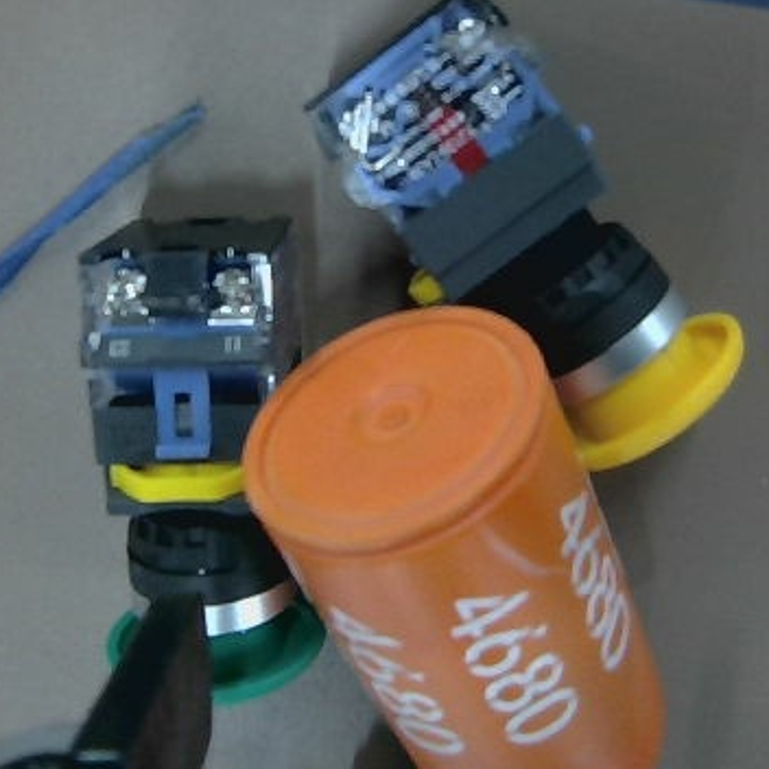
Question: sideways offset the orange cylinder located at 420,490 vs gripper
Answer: Left by 13mm.

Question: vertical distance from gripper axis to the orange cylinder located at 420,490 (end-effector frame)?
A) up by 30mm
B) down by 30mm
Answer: A

